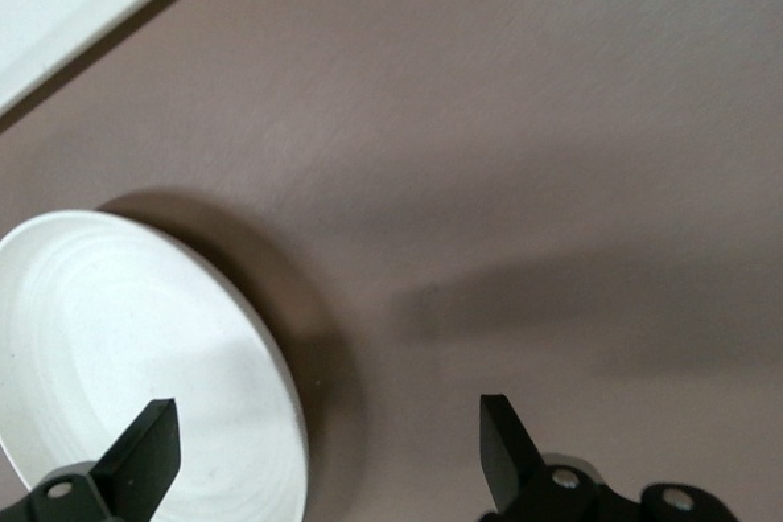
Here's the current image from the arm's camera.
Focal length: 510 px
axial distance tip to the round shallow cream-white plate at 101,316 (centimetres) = 10
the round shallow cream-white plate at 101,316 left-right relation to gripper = left
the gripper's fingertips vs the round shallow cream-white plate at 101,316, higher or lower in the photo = lower
